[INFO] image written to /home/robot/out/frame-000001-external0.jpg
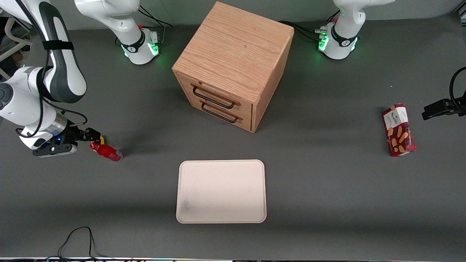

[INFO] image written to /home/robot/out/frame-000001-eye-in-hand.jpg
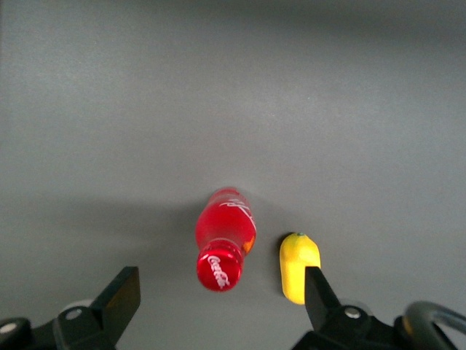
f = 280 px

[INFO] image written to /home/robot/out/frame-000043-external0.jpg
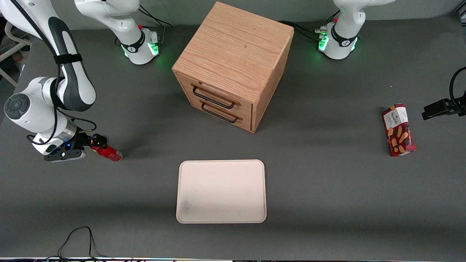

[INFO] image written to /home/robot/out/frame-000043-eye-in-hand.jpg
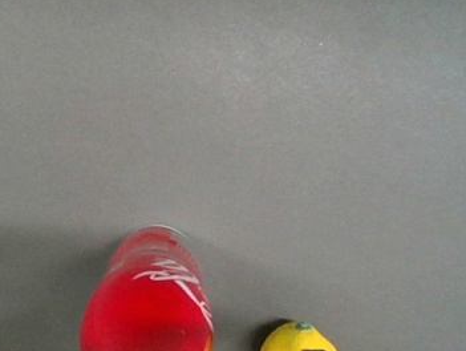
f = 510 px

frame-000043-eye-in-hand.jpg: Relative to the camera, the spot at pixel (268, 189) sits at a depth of 30.4 cm.
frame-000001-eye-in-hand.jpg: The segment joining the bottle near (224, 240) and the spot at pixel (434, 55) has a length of 34.1 cm.
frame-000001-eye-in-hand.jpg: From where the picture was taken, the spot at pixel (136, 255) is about 34.7 cm away.
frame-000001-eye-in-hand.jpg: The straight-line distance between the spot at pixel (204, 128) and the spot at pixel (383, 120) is 21.5 cm.
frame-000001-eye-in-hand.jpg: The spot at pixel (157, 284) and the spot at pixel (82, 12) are 33.8 cm apart.
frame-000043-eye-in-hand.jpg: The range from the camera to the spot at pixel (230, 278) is 30.4 cm.
